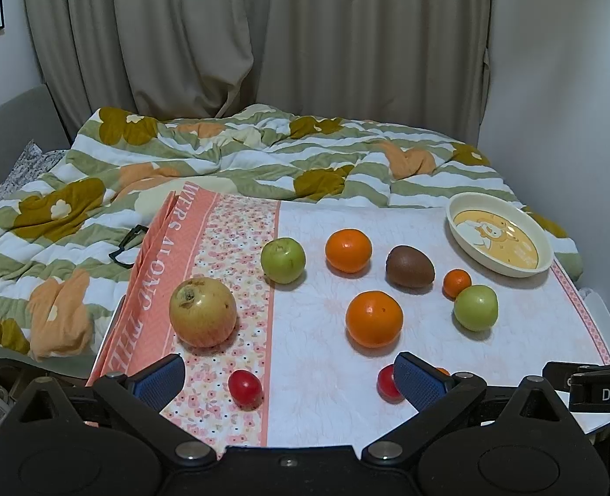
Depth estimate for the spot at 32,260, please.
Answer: Maybe 656 mm.
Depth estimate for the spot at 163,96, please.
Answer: Maybe 1264 mm.
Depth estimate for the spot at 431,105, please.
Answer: Maybe 1472 mm.
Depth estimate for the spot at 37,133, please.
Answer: Maybe 1059 mm.
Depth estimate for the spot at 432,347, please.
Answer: Maybe 325 mm.
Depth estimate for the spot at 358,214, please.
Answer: Maybe 507 mm.
